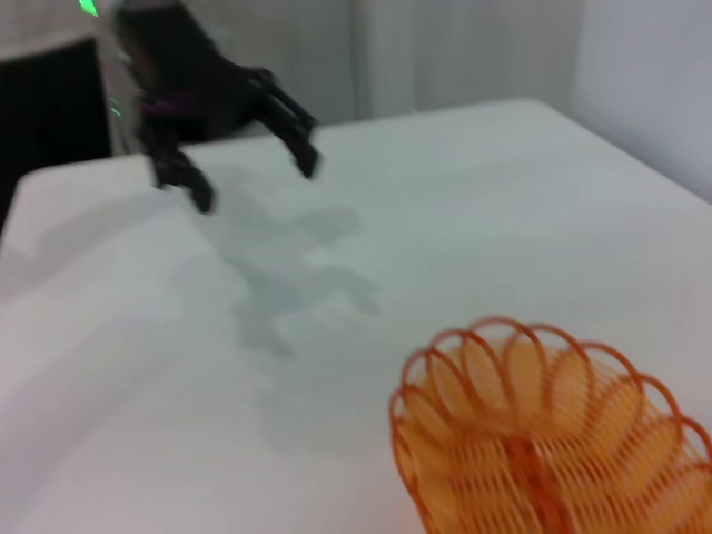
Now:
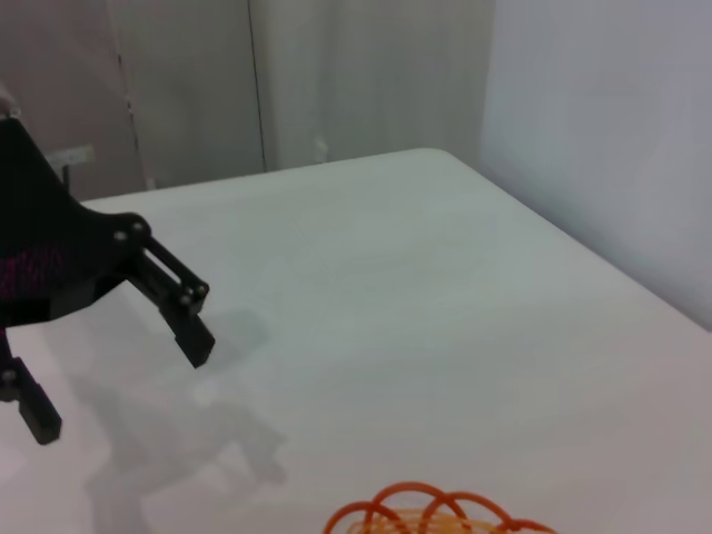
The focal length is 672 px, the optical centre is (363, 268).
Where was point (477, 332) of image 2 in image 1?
[559, 241]
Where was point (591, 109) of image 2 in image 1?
[674, 49]
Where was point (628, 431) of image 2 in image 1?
[689, 316]
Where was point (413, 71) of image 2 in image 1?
[507, 26]
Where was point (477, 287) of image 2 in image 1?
[561, 207]
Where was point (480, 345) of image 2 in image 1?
[560, 251]
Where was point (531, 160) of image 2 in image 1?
[617, 102]
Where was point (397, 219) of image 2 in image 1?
[489, 154]
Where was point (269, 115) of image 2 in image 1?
[365, 81]
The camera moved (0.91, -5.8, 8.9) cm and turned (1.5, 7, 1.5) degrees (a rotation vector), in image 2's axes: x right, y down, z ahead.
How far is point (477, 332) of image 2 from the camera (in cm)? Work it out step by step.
Match in image 1: (559, 241)
Lens distortion: small
With the camera's turn undone = (559, 241) rotated by (-1.5, -7, -1.5) degrees = (472, 255)
Disparity in y = 255 - 332 = -77 px
Pixels from centre = 255 - 268 = -13 px
Depth = (focal length * move down - pixels from centre * move ahead) / disparity = (672 * (-5.8) - (-13) * 8.9) / (-77) = (-3897.6 - (-115.7)) / (-77) = -3781.9 / (-77) = 49.1 cm
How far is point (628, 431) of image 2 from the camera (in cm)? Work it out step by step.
Match in image 1: (689, 316)
Lens distortion: small
With the camera's turn undone = (689, 316) rotated by (-1.5, -7, -1.5) degrees = (595, 324)
Disparity in y = 324 - 431 = -107 px
Pixels from centre = 324 - 268 = 56 px
Depth = (focal length * move down - pixels from centre * move ahead) / disparity = (672 * (-5.8) - 56 * 8.9) / (-107) = (-3897.6 - 498.4) / (-107) = -4396 / (-107) = 41.1 cm
